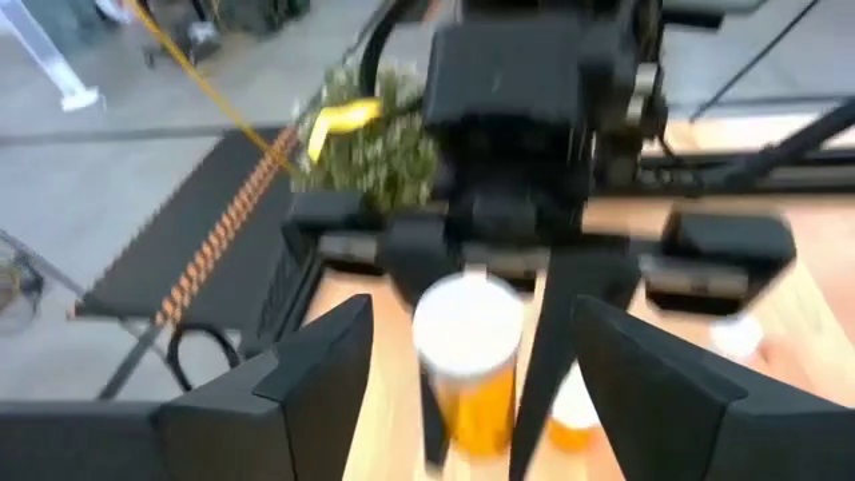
> Say how far the tool tip is from the white cap at <470, 307>. In inches, please.
0.3 in
